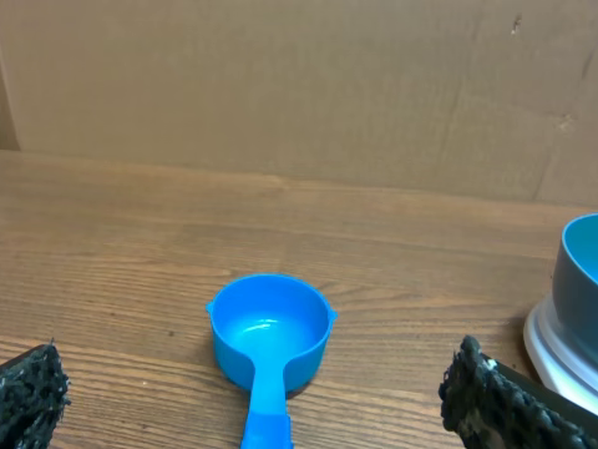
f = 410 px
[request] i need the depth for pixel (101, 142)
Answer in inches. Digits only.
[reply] 24.4
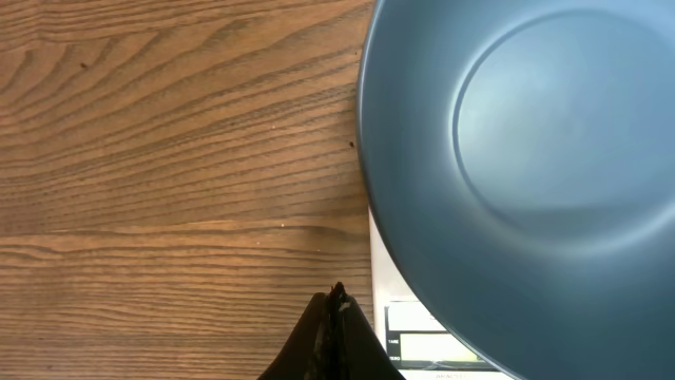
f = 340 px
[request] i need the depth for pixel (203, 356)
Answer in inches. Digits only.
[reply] 8.7
